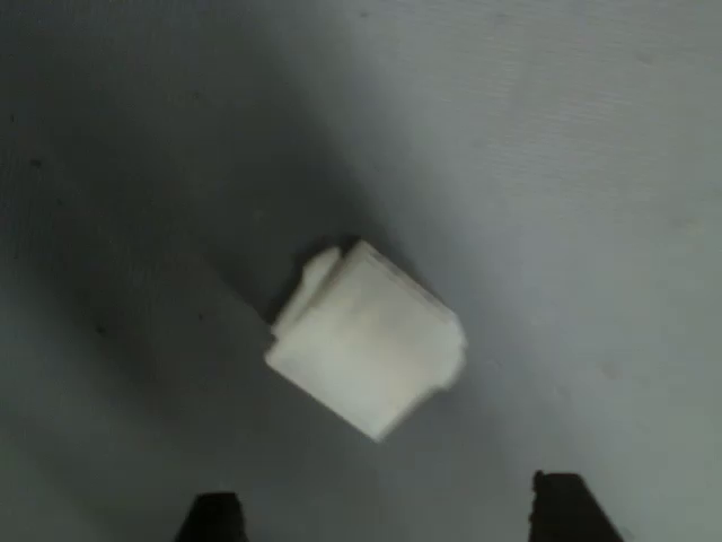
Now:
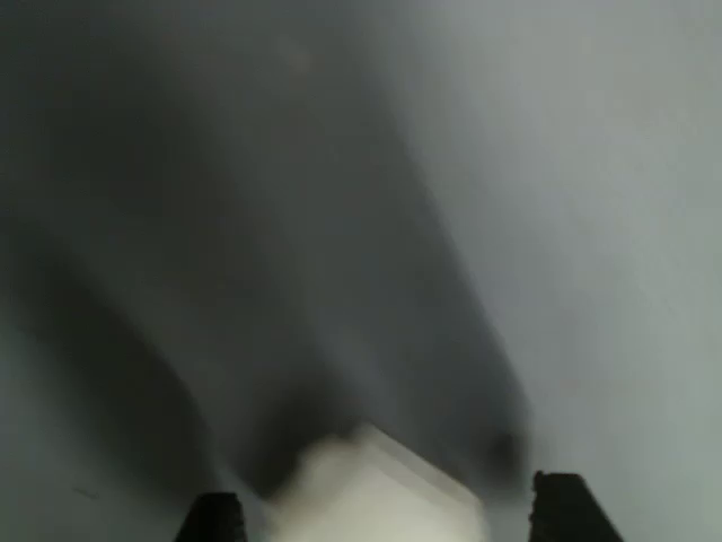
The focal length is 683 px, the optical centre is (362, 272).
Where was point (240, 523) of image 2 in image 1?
on the gripper
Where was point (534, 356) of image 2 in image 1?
[490, 158]
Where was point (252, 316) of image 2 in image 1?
[232, 135]
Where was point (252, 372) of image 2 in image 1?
[238, 192]
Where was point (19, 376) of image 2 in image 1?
[33, 209]
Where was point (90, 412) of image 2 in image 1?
[98, 242]
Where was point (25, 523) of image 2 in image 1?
[47, 362]
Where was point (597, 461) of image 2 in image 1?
[561, 264]
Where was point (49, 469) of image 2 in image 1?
[65, 303]
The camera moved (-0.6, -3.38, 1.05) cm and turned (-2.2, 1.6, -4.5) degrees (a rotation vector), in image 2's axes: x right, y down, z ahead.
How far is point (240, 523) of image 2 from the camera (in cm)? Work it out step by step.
Same point in image 1: it moves with the camera, so can't triangulate
Depth by eye ≈ 10.7 cm
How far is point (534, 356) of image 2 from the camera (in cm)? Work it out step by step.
Same point in image 1: (490, 158)
Lens distortion: small
Without the rotation = (490, 158) rotated by (2.2, -1.6, 4.5) degrees = (481, 141)
Disparity in y = 141 - 356 = -215 px
Pixels from centre = 141 - 272 = -131 px
Depth = (focal length * move down - pixels from centre * move ahead) / disparity = (683 * (-3.38) - (-131) * 1.05) / (-215) = (-2308.54 - (-137.55)) / (-215) = -2170.99 / (-215) = 10.1 cm
